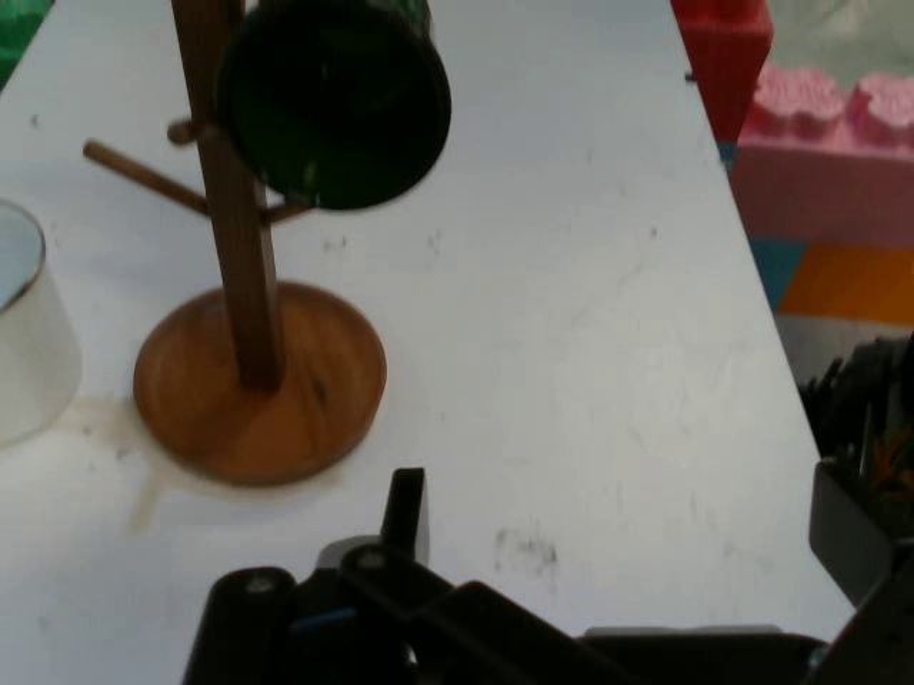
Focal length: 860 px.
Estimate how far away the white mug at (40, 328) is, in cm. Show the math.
Physical span ≈ 11.9 cm
Opposite edges: (40, 227), (40, 430)
Span in the image = 430 - 227 = 203 px
Distance from the camera = focal length × physical span / span in the image = 860 × 11.9 / 203 = 50.4 cm
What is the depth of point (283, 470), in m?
0.484
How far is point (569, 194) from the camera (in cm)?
68.1
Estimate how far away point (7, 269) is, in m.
0.490
